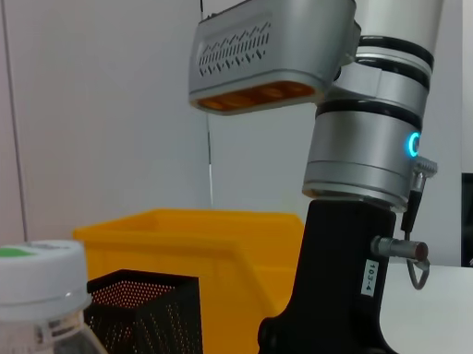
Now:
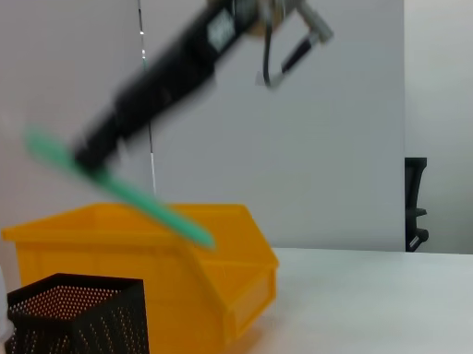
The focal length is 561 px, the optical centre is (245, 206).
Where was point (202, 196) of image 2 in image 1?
[258, 206]
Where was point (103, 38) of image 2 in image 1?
[169, 54]
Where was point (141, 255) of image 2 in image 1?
[198, 257]
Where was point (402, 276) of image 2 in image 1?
[455, 290]
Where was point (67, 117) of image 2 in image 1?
[134, 128]
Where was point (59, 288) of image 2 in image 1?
[123, 283]
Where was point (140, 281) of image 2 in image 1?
[196, 279]
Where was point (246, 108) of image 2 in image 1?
[302, 120]
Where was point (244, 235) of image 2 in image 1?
[296, 242]
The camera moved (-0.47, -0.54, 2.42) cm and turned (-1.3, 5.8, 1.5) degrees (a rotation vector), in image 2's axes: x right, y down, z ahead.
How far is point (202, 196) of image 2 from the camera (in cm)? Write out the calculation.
Same point in image 1: (258, 206)
Lens distortion: small
Without the rotation = (258, 206) rotated by (1.3, -5.8, -1.5) degrees = (201, 194)
Disparity in y = 194 - 196 = -2 px, too small to triangulate
Depth by eye ≈ 92.5 cm
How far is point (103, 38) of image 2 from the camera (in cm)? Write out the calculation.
Same point in image 1: (169, 54)
Lens distortion: small
Without the rotation = (169, 54) rotated by (1.3, -5.8, -1.5) degrees = (105, 40)
Disparity in x = 105 - 103 = 2 px, too small to triangulate
Depth by eye ≈ 79.9 cm
